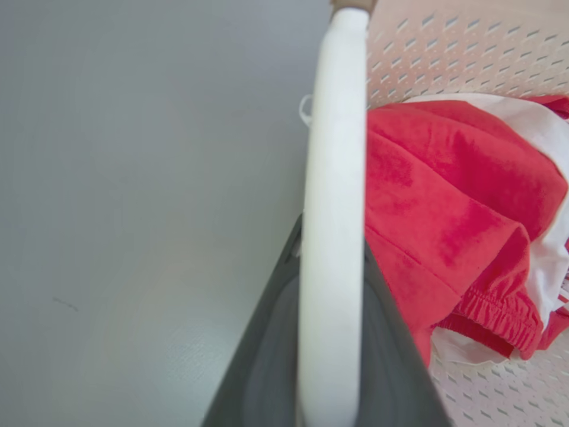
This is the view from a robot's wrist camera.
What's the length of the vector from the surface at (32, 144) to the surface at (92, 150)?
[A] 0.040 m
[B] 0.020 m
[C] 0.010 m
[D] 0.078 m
[A]

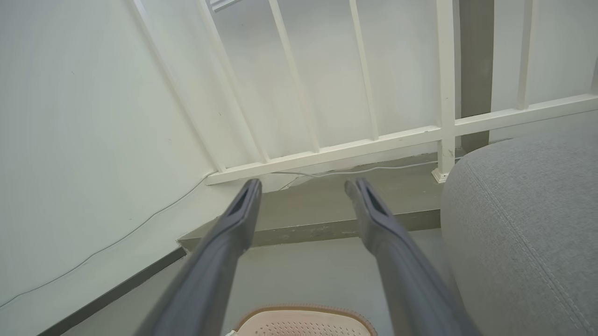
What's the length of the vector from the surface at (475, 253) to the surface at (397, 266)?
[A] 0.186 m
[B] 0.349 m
[B]

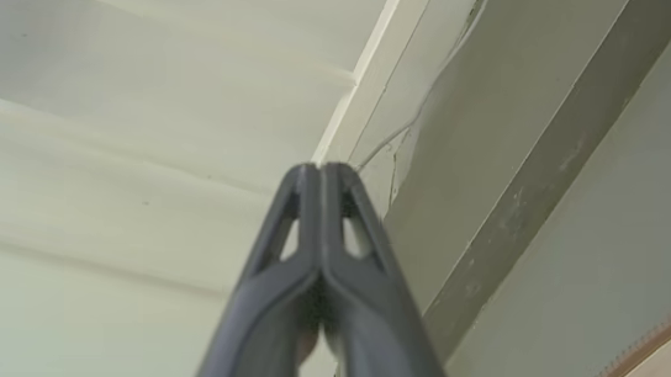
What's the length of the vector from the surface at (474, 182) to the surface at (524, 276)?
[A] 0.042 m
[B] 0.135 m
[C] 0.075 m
[B]

